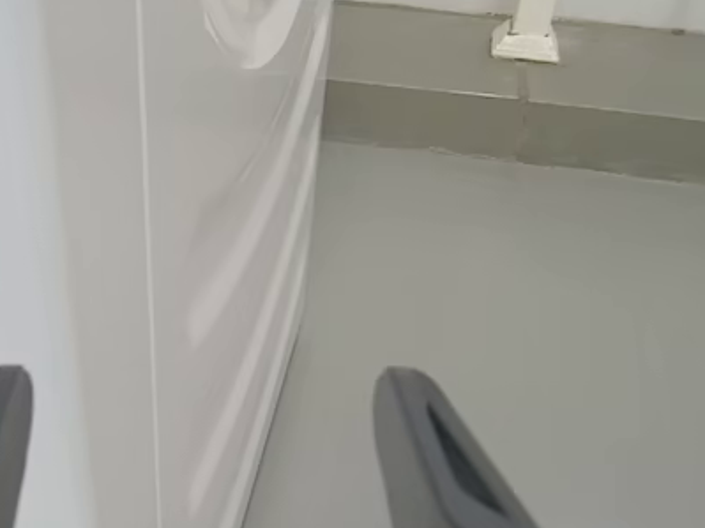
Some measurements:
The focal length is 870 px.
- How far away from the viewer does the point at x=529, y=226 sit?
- 34.8 in
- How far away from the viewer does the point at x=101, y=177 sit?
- 6.9 in
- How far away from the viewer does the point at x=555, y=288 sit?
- 32.0 in
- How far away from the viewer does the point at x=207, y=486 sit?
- 14.6 in
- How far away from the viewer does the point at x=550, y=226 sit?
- 34.9 in
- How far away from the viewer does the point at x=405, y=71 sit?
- 38.2 in
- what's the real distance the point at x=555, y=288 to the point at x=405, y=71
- 12.0 in
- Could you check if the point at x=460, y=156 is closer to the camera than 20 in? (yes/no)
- No
